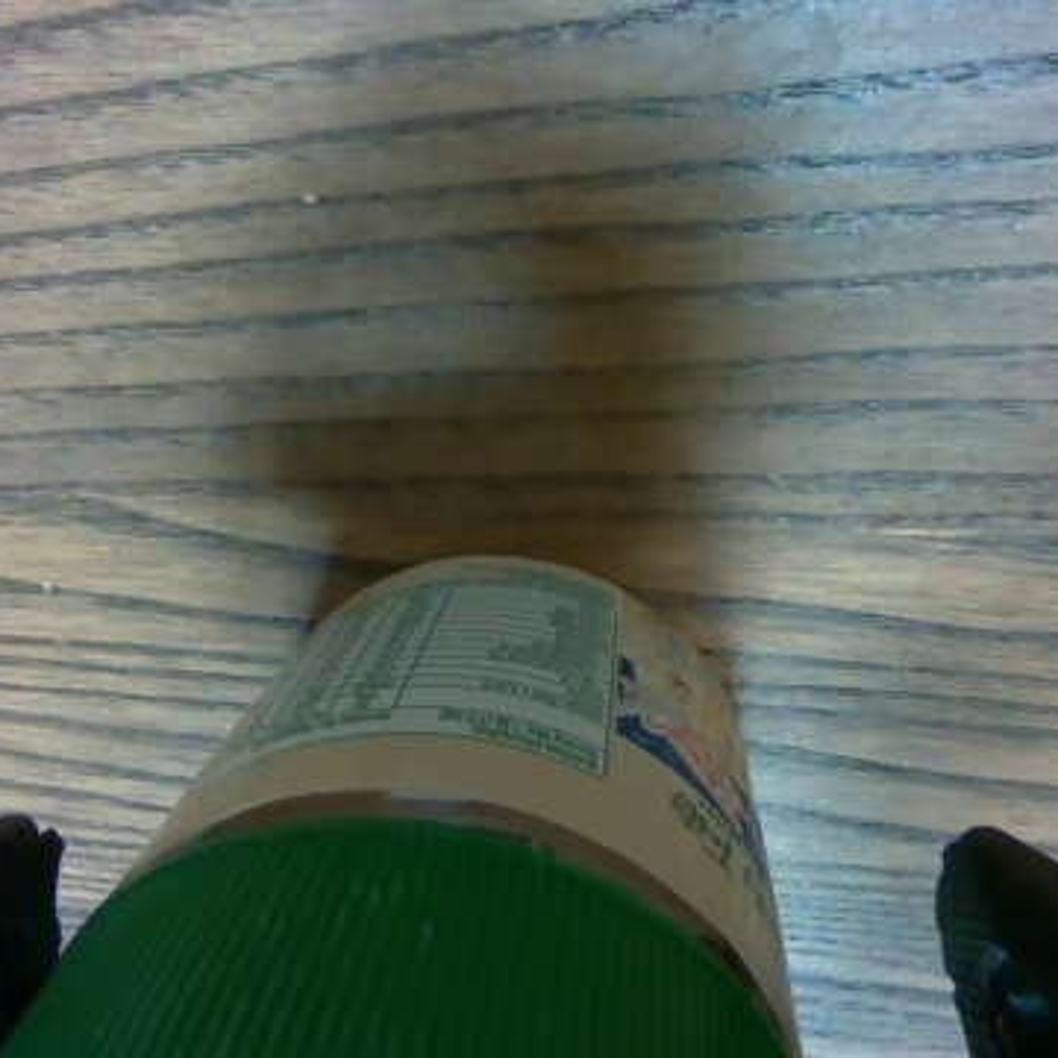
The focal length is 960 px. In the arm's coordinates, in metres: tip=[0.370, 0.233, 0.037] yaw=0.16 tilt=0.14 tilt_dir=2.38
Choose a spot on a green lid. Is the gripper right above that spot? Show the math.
Green lid: at (333, 938)
Where the gripper would land: (549, 676)
Error right in the image ≈ -0.010 m
Error up in the image ≈ 0.017 m (measured in the arm's xy plane; from this camera angle, the point appears below the landing spot)
Image right, in the arm's axes = (cos(yaw), sin(yaw)) = (cos(0.16), sin(0.16)) = (0.987, 0.159)
Image up, in the arm's axes = (-sin(yaw), cos(yaw)) = (-0.159, 0.987)
Move = error right · image right + error up · image up = -0.010 · (0.987, 0.159) + 0.017 · (-0.159, 0.987) = (-0.013, 0.015) m
Goal = tip + move = (0.370, 0.233) + (-0.013, 0.015) = (0.357, 0.248) m
Distance to move = √((-0.013)² + 0.015²) = 0.01985 m
Lined up (within 0.02 m)? 0.01985 < 0.02, so yes
